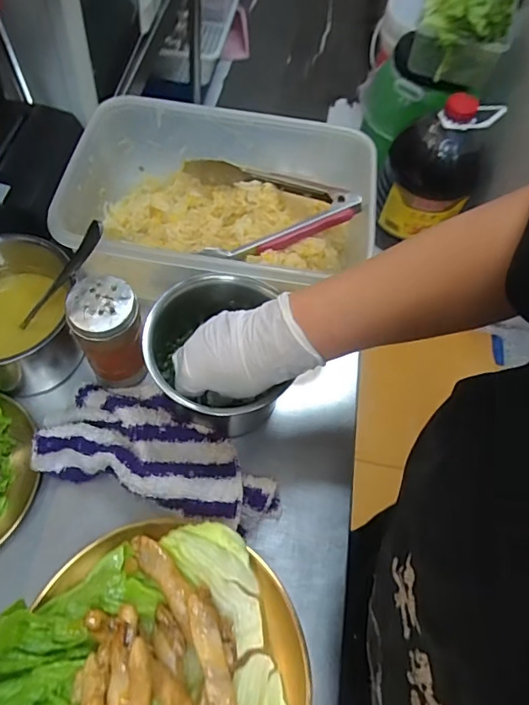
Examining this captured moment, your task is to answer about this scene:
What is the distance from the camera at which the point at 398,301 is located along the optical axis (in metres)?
0.352

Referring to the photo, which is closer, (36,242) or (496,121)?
(36,242)

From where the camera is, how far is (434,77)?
134.6cm

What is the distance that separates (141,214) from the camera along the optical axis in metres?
0.567

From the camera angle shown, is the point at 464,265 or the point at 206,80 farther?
the point at 206,80

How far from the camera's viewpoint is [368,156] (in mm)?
581

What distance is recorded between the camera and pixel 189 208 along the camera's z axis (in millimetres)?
578

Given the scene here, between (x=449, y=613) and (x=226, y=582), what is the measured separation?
135 mm

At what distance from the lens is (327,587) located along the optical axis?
1.423 feet

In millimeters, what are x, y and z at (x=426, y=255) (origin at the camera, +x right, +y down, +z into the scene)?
(112, -68, 348)

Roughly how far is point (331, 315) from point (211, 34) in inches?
83.51

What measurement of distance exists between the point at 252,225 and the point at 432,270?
24.1cm

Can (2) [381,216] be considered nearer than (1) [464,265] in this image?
No

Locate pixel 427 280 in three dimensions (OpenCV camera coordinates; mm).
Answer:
(112, -50, 345)

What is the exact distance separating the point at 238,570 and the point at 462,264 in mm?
243

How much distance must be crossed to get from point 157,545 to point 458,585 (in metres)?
0.173

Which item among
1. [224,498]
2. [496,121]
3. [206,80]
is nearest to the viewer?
[224,498]

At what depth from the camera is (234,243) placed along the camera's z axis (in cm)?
53.0

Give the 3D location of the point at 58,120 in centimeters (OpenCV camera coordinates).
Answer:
(-22.6, -25.5, 51.7)

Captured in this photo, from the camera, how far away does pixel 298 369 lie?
0.382 meters

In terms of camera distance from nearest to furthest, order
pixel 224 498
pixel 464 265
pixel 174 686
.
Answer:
1. pixel 174 686
2. pixel 464 265
3. pixel 224 498

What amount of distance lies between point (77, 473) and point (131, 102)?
0.406m

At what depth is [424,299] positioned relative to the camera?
35.0cm
